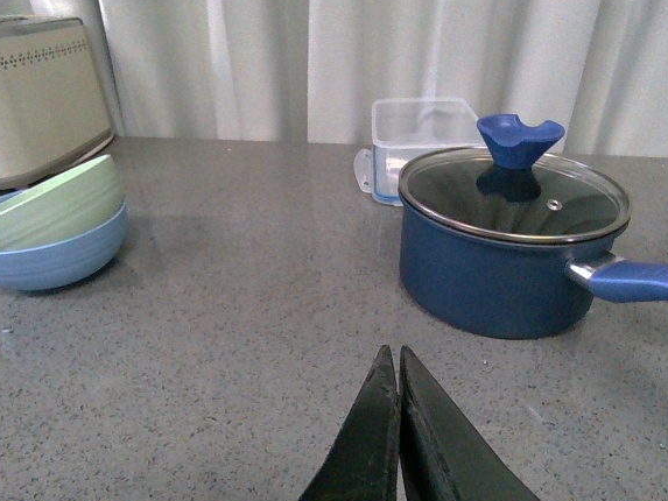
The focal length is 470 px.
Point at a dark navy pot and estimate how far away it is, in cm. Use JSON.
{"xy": [510, 242], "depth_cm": 28.3}
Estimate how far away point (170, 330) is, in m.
0.341
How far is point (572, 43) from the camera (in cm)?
60.5
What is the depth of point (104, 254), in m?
0.385
